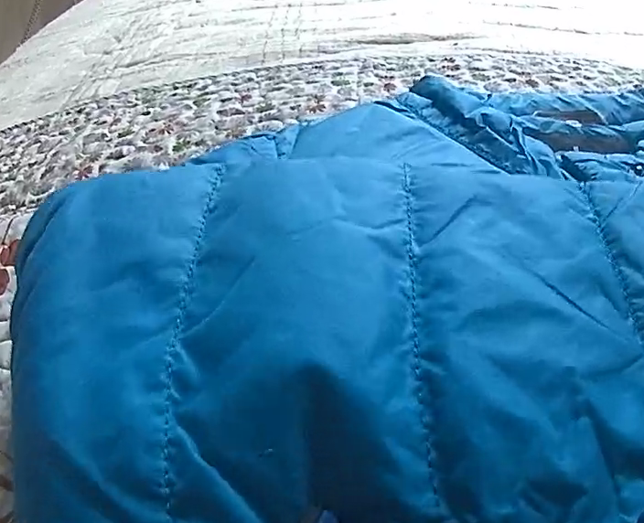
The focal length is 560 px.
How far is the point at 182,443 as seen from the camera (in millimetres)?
127

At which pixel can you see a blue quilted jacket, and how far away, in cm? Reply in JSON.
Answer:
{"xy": [437, 347], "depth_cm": 13.6}

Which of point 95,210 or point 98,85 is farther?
point 98,85

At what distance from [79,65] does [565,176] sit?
53.3cm

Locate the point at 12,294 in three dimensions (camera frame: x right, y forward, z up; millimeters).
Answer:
(-167, 267, -8)

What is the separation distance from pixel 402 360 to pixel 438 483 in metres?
0.03

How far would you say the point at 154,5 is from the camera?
737mm

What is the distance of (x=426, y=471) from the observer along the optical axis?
4.64 inches

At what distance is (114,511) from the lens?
0.12 meters

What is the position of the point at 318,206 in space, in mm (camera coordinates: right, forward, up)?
(-1, 177, 17)

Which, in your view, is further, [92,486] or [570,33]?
[570,33]

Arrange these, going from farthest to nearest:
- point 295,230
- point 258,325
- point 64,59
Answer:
point 64,59 → point 295,230 → point 258,325

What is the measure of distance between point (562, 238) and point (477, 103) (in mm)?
154

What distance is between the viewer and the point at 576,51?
0.45 metres

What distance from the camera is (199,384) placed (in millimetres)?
137

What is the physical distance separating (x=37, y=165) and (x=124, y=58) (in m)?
0.21

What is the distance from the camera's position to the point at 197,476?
12.2 cm

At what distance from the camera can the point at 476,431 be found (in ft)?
0.40
